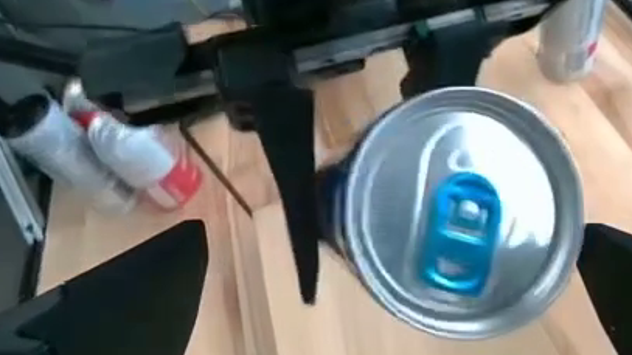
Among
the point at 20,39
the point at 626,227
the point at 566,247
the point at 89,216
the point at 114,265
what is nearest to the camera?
the point at 114,265

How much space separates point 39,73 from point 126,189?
0.541ft

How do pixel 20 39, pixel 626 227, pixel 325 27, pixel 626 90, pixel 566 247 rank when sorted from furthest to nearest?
1. pixel 20 39
2. pixel 626 90
3. pixel 626 227
4. pixel 325 27
5. pixel 566 247

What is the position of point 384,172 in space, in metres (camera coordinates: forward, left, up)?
(0.114, -0.016, 0.001)

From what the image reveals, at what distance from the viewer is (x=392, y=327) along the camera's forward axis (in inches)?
15.39

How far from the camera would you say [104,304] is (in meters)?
0.07

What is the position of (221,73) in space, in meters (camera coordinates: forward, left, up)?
(0.164, 0.030, 0.034)

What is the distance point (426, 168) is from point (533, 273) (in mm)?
33

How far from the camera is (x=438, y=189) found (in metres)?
0.11

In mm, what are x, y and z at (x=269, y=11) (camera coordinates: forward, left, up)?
(166, 15, 55)

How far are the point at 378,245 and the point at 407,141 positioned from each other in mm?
25

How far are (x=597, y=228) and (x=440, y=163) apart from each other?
0.04 m

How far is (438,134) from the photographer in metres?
0.11

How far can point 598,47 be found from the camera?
52.4 cm

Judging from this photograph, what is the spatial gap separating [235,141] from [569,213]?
530 mm

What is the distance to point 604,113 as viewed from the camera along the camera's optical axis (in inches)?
18.83

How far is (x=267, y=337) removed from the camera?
0.47m

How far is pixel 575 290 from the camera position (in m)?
0.40

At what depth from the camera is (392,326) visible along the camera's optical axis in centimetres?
39.2

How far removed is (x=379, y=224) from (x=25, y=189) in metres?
0.62

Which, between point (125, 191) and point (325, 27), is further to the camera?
point (125, 191)

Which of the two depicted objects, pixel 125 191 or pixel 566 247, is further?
pixel 125 191
